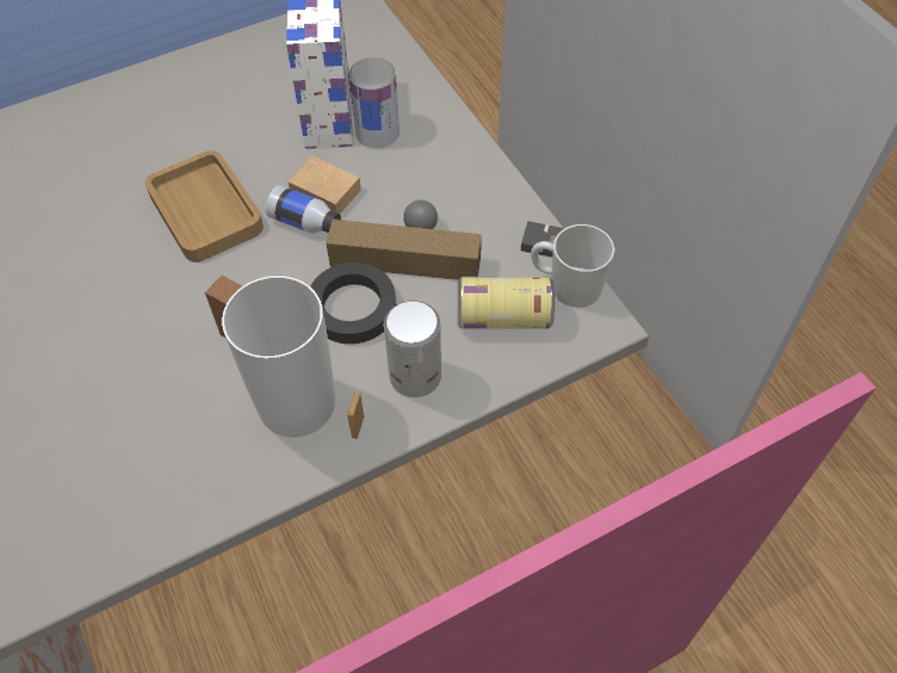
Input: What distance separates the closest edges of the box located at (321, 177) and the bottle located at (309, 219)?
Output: 0.006 m
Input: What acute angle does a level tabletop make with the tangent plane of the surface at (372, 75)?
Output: 0°
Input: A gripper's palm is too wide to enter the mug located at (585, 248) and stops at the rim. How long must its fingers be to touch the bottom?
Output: 0.082 m
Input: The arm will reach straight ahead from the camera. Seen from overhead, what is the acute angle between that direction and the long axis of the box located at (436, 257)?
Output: 82°
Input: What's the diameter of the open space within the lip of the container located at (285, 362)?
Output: 0.103 m
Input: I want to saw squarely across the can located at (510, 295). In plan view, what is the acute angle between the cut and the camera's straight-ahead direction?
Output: 0°
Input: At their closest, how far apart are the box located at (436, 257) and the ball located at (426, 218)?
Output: 0.017 m
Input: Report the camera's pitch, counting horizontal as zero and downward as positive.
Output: 56°
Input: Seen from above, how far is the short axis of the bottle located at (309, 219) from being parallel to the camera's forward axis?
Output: 25°
